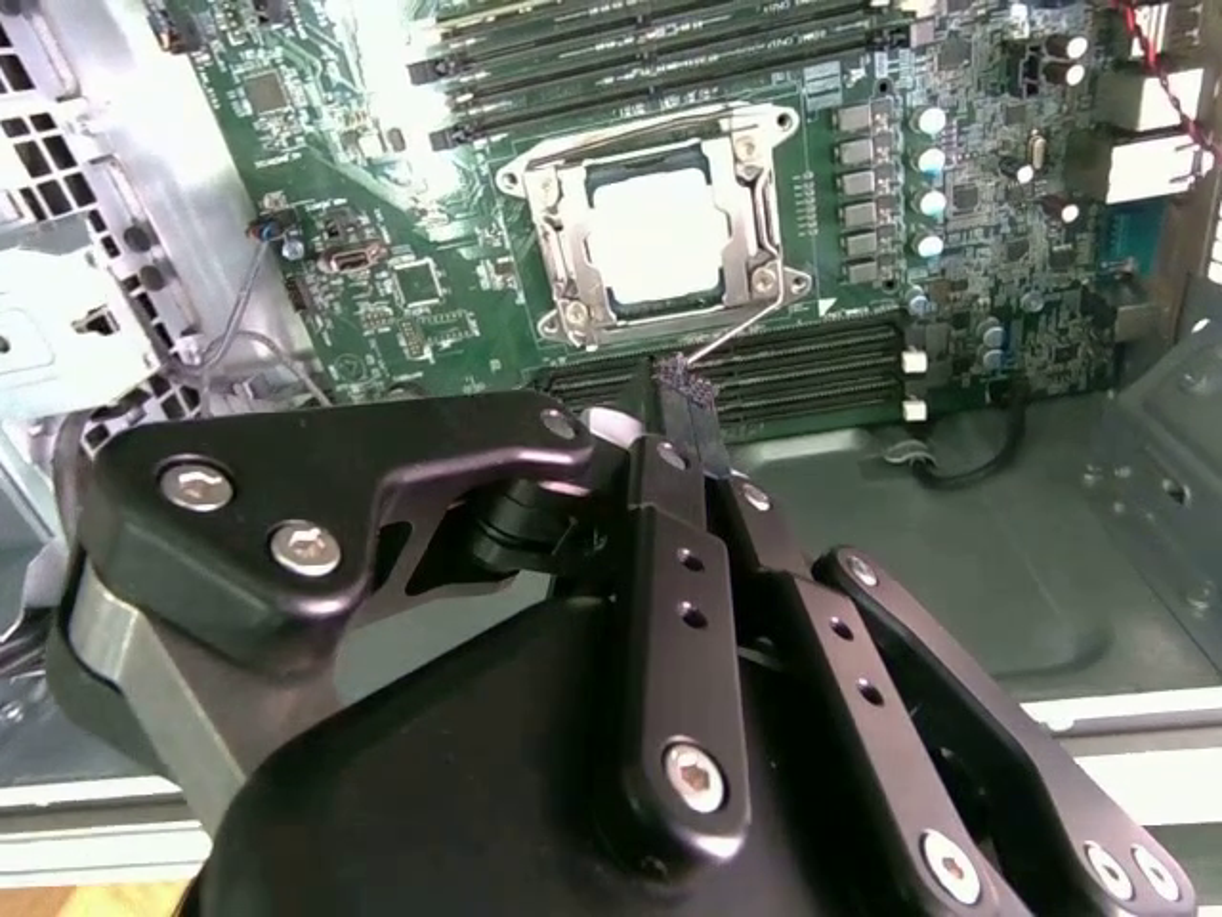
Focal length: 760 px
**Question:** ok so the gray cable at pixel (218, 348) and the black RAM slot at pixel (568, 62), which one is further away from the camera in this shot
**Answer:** the gray cable

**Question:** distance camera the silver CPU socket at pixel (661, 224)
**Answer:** approx. 26.0cm

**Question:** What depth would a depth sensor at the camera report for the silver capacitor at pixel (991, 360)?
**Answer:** approx. 27.7cm

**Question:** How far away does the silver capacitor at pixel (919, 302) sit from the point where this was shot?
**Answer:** approx. 26.7cm

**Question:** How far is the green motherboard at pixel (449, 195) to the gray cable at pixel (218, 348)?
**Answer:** approx. 13.0cm

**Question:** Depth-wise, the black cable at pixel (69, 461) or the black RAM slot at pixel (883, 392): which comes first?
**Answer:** the black cable

